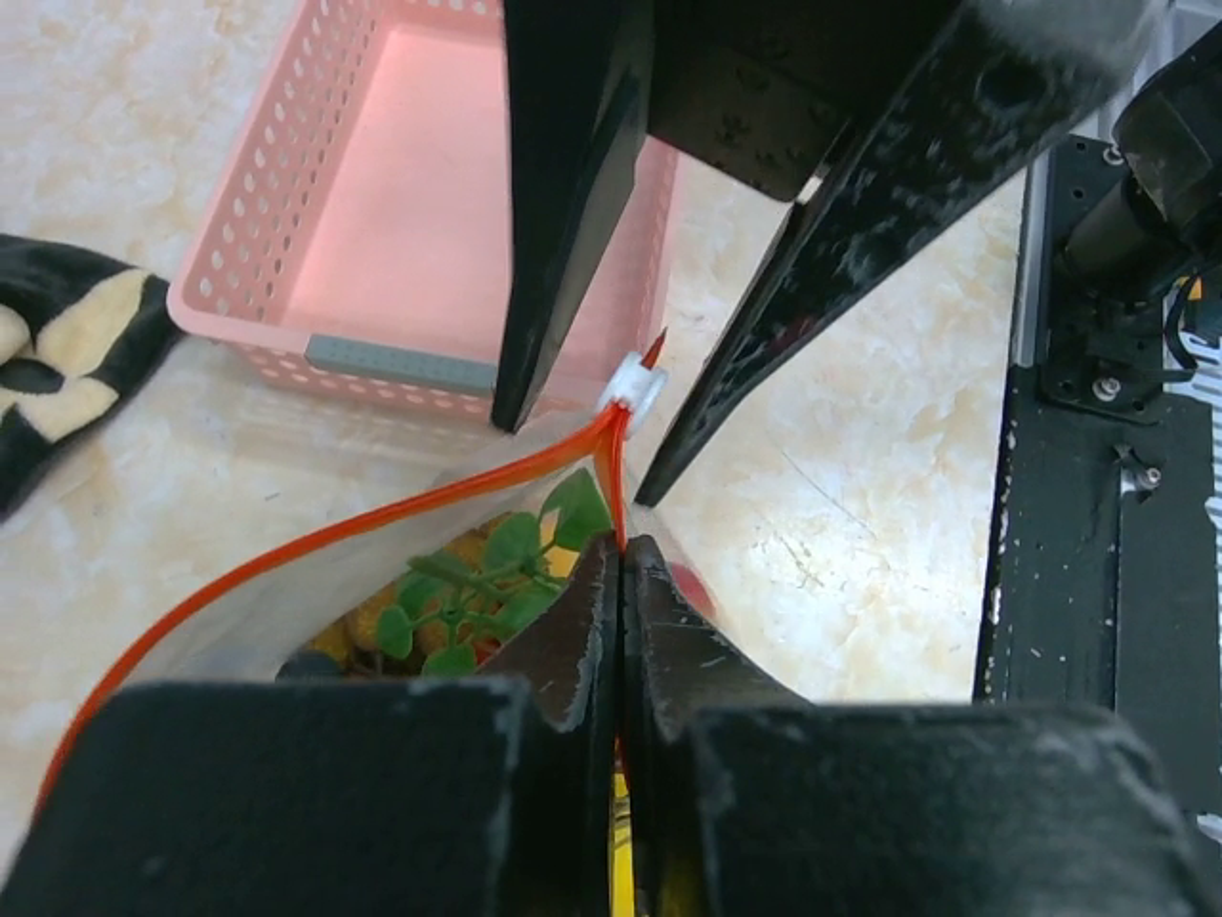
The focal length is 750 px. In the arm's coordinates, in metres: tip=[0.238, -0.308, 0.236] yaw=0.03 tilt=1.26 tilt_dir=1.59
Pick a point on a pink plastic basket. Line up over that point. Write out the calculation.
Pink plastic basket: pixel (350, 253)
Spot straight below the gripper: (622, 678)
Offset right in the picture ≈ -0.154 m
Offset up in the picture ≈ 0.229 m
Picture right, in the arm's axes = (cos(yaw), sin(yaw)) = (cos(0.03), sin(0.03)) = (1.000, 0.030)
Picture up, in the arm's axes = (-sin(yaw), cos(yaw)) = (-0.030, 1.000)
Move = offset right * picture right + offset up * picture up = -0.154 * (1.000, 0.030) + 0.229 * (-0.030, 1.000) = (-0.161, 0.224) m
Goal = tip + move = (0.238, -0.308) + (-0.161, 0.224) = (0.077, -0.084) m
Distance to move = sqrt((-0.161)^2 + 0.224^2) = 0.276 m
Lined up to begin with (within 0.02 m)? 0.276 >= 0.02, so no
